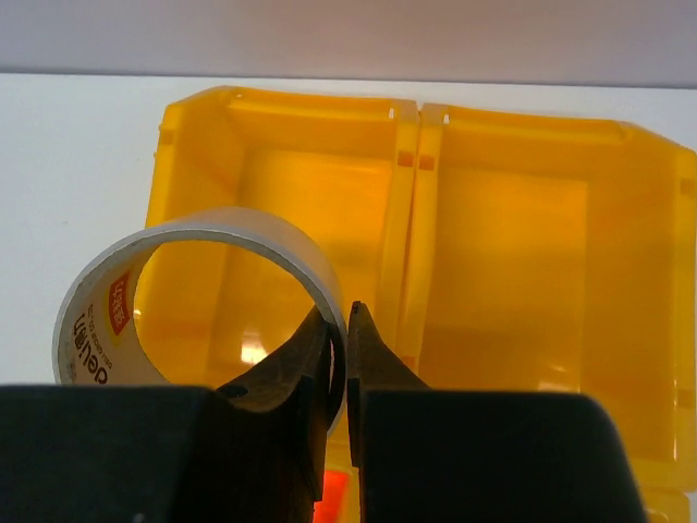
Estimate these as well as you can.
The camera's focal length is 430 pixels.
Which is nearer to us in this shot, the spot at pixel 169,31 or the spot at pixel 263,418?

The spot at pixel 263,418 is in front.

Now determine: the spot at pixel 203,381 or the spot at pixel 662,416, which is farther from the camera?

The spot at pixel 203,381 is further.

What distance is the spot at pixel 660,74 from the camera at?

It's about 10.4 inches away.

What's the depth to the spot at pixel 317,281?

Somewhere near 4.6 inches.

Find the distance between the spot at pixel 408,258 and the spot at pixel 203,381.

I get 5.7 inches.

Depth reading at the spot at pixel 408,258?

Estimated at 7.3 inches.

